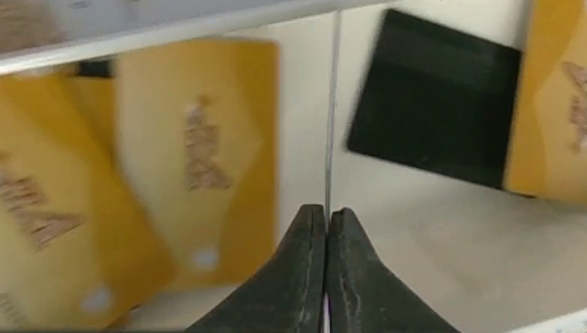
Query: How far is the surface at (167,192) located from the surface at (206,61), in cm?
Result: 4.6
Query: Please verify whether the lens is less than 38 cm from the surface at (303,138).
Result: yes
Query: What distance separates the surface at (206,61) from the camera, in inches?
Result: 8.5
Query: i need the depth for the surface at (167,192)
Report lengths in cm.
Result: 22.1
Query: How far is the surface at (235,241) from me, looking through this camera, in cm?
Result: 23.4
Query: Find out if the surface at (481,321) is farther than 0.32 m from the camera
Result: no
